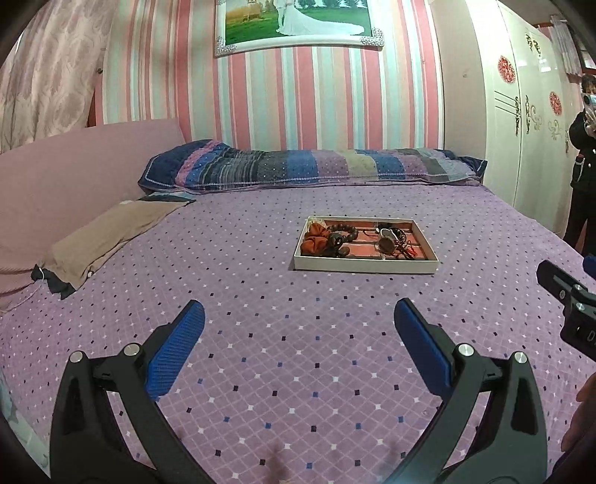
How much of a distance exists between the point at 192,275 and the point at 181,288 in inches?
2.03

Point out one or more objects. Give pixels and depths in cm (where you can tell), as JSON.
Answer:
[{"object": "orange scrunchie", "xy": [315, 240], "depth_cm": 57.5}, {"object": "shallow white tray", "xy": [367, 266], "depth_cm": 48.7}, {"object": "red cord", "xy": [410, 253]}, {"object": "purple dotted bedspread", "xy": [298, 354], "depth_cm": 31.4}]

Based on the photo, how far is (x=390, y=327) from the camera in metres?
0.343

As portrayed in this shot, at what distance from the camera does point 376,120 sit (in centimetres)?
161.0

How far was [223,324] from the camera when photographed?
1.216 ft

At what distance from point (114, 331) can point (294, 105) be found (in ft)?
5.932

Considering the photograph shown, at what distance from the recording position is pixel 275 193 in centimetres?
113.9

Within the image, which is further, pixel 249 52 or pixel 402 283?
pixel 249 52

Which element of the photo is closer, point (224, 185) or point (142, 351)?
point (142, 351)

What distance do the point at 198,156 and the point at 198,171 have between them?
182 mm

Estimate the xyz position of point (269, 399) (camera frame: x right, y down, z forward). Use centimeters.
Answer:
(-3.6, 20.9, 24.2)

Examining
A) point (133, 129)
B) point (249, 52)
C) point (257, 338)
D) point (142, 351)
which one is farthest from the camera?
point (249, 52)

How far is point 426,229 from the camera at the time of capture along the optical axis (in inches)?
26.26

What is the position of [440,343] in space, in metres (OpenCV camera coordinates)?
(0.054, 0.040, 0.069)

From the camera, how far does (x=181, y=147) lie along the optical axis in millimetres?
1482

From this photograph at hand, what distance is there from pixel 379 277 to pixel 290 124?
1570 millimetres

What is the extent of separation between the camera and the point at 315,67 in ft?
4.742

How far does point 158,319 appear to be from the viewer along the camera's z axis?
0.366 metres
